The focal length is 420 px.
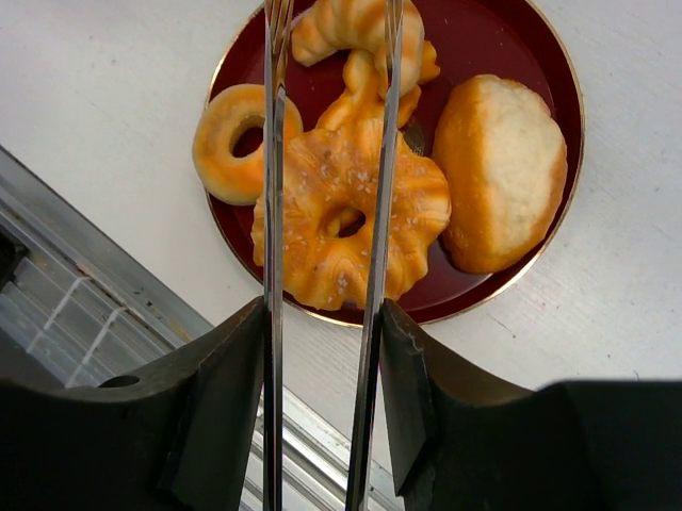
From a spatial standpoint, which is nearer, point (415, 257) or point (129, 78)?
point (415, 257)

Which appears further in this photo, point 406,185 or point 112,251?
point 112,251

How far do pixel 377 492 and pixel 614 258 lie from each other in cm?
27.4

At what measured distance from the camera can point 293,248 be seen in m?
0.299

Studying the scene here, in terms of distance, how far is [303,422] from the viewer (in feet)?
1.224

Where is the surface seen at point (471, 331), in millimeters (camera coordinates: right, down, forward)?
(107, 57, 342)

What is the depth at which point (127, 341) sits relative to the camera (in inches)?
15.53

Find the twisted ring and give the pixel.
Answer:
(330, 229)

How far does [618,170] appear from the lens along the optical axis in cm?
32.7

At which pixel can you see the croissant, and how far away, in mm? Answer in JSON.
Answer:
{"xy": [341, 27], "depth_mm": 313}

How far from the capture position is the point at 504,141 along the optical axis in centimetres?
27.7

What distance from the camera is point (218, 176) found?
321mm

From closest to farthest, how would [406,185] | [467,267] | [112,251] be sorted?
[406,185], [467,267], [112,251]

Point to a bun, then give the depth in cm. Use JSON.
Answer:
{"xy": [501, 170], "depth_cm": 27.7}

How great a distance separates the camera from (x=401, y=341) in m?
0.103

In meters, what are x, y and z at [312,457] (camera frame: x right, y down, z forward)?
(-0.026, 0.175, 0.371)

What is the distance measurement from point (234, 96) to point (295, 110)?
48 millimetres

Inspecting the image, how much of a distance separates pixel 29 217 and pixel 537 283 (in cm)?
48.3

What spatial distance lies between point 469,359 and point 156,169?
32.5 centimetres

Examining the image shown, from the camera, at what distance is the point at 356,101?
0.328 metres
